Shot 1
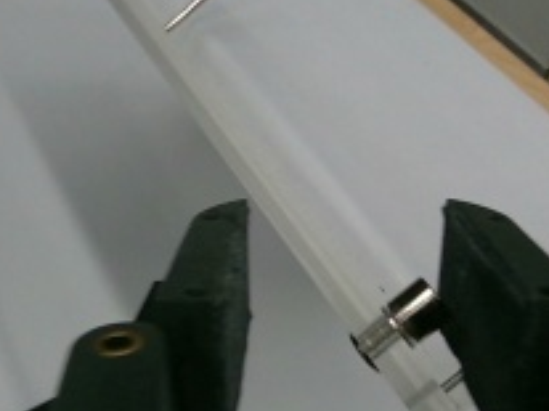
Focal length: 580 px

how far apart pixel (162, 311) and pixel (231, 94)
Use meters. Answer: 0.324 meters
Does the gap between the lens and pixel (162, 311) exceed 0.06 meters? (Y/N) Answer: Y
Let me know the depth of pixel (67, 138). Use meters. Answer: The camera is 0.338 meters from pixel (67, 138).
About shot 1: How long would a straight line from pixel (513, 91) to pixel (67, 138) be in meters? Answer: Just about 0.330 meters.
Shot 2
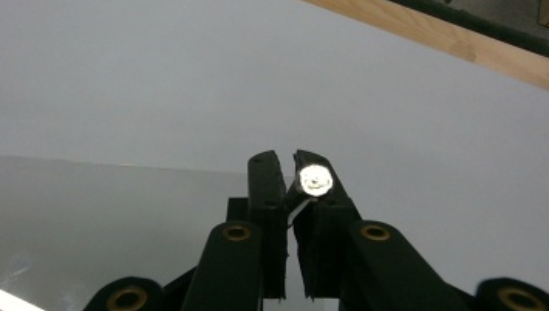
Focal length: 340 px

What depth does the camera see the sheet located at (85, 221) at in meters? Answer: The sheet located at (85, 221) sits about 0.197 meters away.
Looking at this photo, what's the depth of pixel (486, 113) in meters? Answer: Maybe 0.269 meters.
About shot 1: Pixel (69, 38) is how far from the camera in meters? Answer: Close to 0.394 meters.
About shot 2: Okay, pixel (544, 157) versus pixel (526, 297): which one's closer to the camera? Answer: It's pixel (526, 297).
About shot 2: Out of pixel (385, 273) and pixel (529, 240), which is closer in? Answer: That's pixel (385, 273).
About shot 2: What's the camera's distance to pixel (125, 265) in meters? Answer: I'd say 0.190 meters.
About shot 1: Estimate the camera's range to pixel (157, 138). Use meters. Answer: Around 0.351 meters.
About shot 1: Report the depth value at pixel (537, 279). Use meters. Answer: Roughly 0.075 meters from the viewpoint.
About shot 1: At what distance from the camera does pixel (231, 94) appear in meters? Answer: About 0.387 meters.
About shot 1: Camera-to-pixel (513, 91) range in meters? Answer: Somewhere near 0.446 meters.
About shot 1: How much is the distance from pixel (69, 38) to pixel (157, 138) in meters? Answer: 0.108 meters or so.
